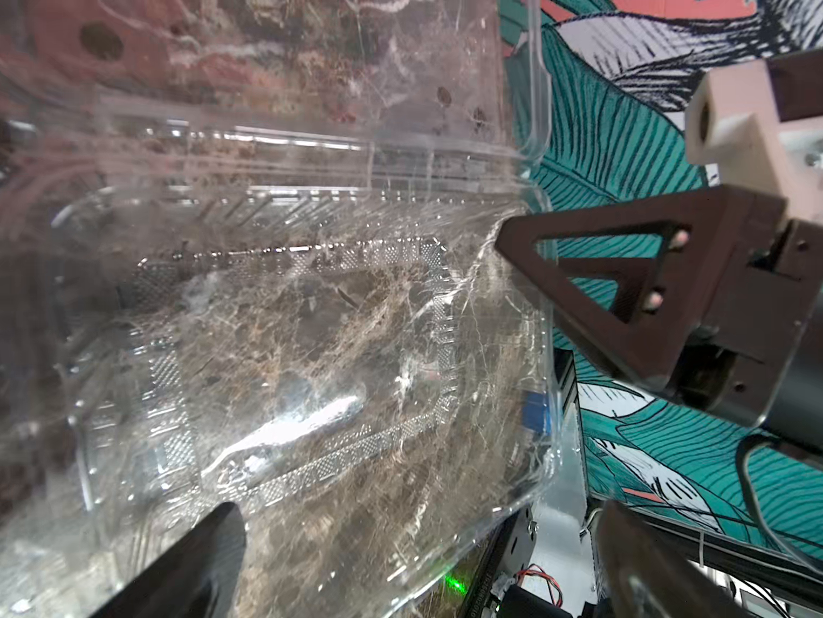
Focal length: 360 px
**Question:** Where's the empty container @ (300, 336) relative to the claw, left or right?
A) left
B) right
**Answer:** A)

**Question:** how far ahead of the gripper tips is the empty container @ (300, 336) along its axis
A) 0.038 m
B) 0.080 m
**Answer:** B)

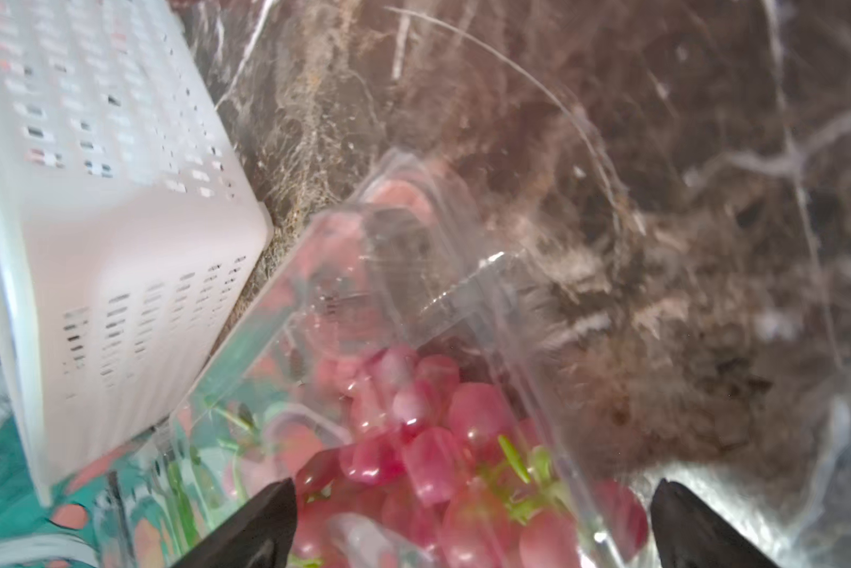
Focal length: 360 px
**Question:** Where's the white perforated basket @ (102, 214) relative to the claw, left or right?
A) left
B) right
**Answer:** A)

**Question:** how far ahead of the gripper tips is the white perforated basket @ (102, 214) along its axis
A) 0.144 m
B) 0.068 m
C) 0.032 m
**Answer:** B)

